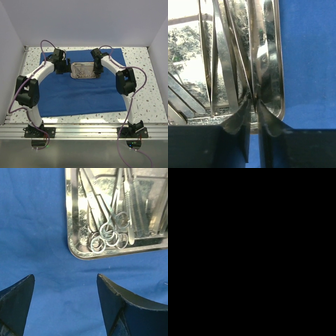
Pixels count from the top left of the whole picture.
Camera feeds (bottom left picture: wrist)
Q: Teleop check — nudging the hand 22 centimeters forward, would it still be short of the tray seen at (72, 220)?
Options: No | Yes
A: No
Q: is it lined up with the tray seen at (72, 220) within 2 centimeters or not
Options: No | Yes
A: Yes
